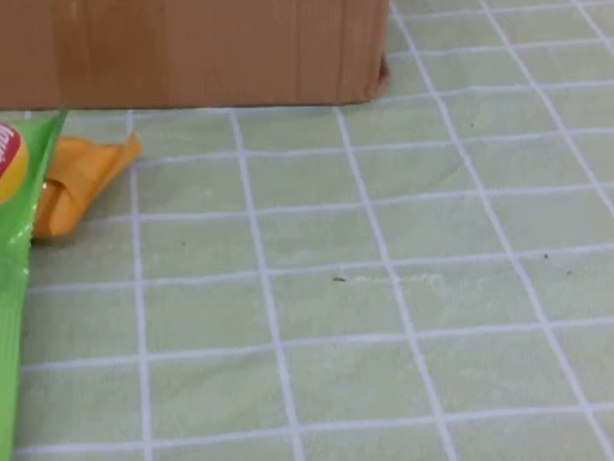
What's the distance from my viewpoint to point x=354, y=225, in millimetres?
432 millimetres or so.
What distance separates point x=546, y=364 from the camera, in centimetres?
37.4 centimetres from the camera.
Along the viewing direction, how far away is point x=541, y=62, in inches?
About 21.5 inches.
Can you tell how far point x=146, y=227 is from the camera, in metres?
0.425 metres.
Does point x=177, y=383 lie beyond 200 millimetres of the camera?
Yes
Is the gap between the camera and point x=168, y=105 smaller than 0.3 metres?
No
